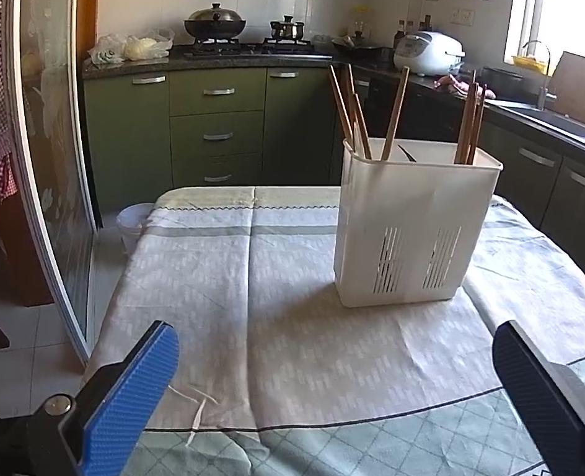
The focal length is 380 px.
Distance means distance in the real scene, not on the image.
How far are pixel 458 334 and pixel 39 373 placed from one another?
126.7 centimetres

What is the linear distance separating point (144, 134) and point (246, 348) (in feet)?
5.104

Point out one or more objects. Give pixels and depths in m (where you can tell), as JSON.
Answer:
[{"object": "glass sliding door", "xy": [52, 161]}, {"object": "white slotted utensil holder", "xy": [416, 226], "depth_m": 0.324}]

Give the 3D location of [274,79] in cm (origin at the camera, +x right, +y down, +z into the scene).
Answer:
(-9.6, -75.1, 171.4)

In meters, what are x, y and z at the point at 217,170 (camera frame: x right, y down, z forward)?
(-0.377, -0.330, 1.868)

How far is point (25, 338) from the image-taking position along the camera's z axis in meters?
1.127

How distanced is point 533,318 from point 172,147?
1.675m

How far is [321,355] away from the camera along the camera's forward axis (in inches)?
12.62

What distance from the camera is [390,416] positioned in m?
0.267

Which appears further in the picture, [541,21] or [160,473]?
[541,21]

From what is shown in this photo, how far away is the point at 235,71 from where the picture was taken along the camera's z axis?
162.9 centimetres

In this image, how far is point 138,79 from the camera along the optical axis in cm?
147.6

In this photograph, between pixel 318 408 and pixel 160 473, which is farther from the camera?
pixel 318 408

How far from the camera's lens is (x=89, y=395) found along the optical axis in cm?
7.7

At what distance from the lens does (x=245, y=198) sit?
571mm

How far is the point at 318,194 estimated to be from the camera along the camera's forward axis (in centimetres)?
59.2

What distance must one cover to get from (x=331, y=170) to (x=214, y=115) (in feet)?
2.422
